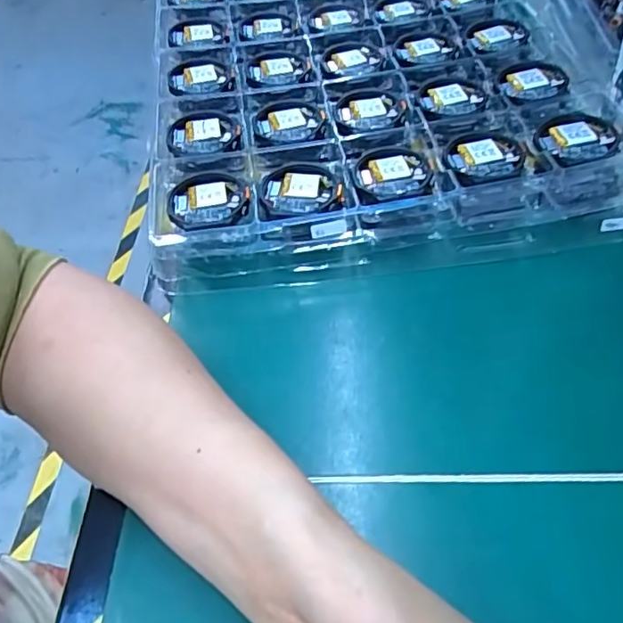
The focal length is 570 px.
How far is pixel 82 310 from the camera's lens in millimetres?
255

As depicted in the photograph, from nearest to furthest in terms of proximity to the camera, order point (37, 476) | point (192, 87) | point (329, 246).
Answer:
1. point (329, 246)
2. point (192, 87)
3. point (37, 476)

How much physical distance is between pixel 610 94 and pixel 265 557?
34.7cm

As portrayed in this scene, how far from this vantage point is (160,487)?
0.219 metres

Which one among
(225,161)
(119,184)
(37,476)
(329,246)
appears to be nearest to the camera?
(329,246)

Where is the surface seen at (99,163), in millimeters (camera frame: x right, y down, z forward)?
(-653, -457, 1745)

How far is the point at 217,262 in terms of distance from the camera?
32.8cm

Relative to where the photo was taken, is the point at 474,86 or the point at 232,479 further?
the point at 474,86

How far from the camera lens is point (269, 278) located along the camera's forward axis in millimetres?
330

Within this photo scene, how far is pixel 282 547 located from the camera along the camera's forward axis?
18.2 centimetres

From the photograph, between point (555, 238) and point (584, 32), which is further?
point (584, 32)

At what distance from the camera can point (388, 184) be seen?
339 millimetres

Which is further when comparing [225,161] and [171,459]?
[225,161]

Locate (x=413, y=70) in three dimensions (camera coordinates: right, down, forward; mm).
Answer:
(75, -177, 410)

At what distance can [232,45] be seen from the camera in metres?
0.453

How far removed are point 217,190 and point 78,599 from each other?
222 millimetres

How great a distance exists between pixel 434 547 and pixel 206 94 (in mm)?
330

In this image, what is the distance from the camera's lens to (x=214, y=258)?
12.90 inches

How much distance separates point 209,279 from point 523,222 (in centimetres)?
18.6

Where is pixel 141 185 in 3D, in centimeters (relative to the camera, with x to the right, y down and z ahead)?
(-49.3, -36.6, 164.3)

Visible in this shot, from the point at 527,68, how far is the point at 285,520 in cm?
36.8

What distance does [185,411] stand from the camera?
0.226 meters

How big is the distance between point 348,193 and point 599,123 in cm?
16.9
